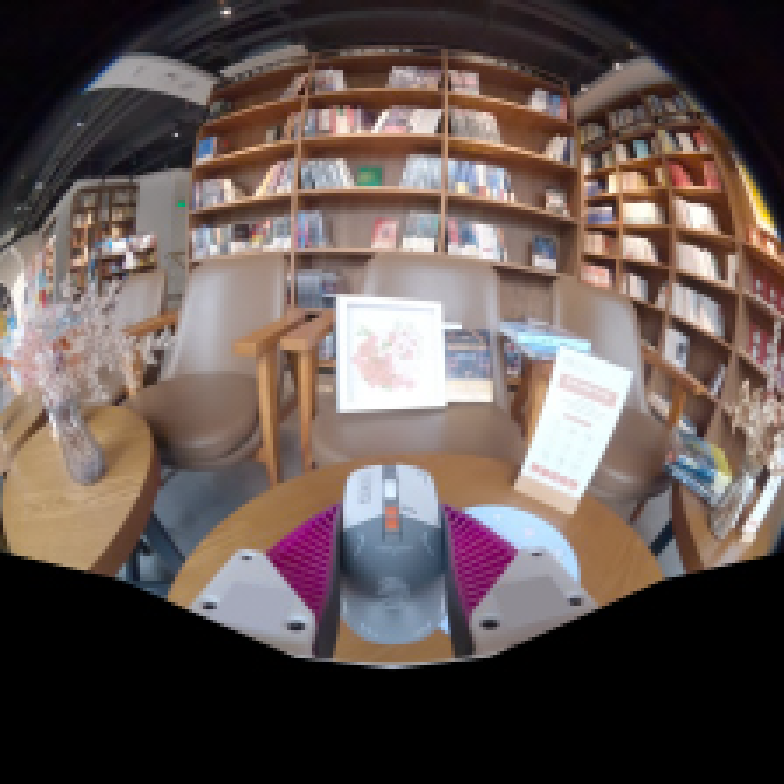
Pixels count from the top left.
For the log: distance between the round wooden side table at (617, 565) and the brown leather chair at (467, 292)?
roughly 846 millimeters
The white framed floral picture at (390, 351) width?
I'd estimate 280 millimeters.
